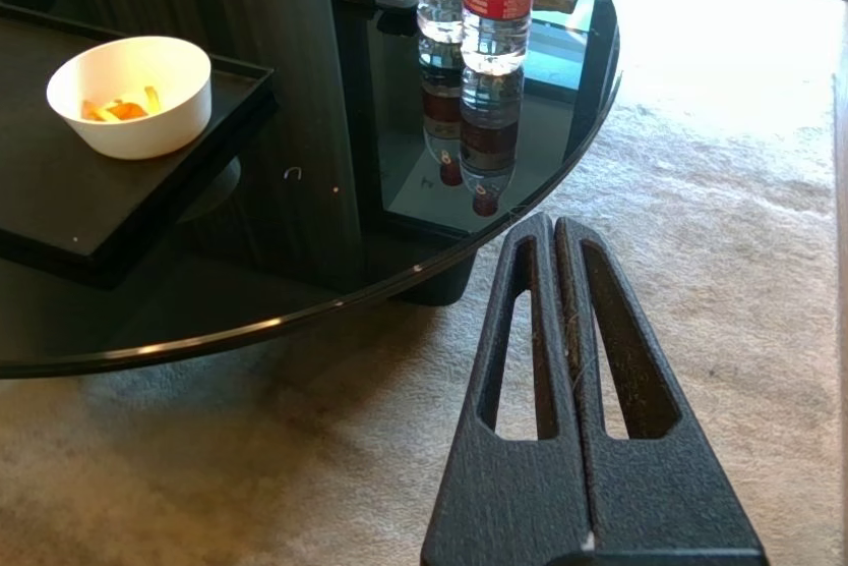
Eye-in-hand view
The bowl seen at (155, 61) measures 12 centimeters across.
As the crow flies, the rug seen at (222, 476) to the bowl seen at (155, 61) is 49 centimeters.
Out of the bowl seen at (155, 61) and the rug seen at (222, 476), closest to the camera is the bowl.
